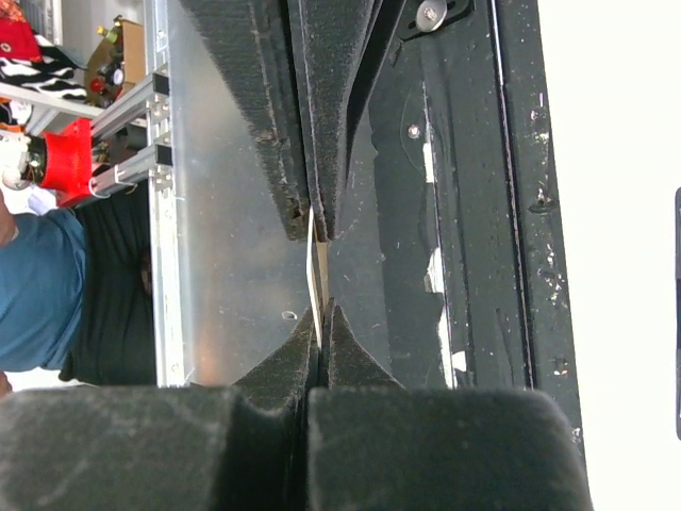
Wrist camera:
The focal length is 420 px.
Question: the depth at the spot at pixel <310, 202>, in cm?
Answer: ~10.0 cm

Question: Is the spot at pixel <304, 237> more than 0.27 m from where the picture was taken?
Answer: No

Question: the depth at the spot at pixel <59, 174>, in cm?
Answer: ~80.3 cm

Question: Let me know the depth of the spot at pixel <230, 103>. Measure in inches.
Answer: ~22.1 in

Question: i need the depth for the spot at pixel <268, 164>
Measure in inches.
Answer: ~3.6 in

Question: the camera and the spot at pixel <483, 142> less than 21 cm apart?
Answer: No

